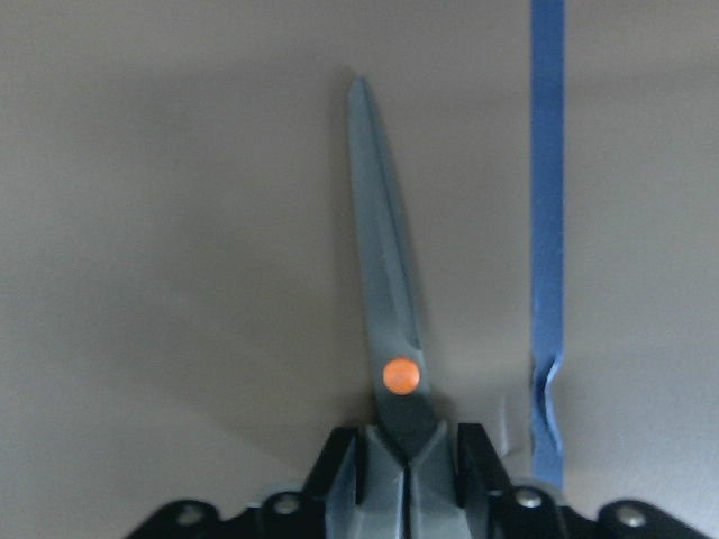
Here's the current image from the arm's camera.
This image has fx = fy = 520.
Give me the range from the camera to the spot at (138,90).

137 mm

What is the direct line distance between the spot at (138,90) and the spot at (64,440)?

98 mm

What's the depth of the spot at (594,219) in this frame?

155 mm

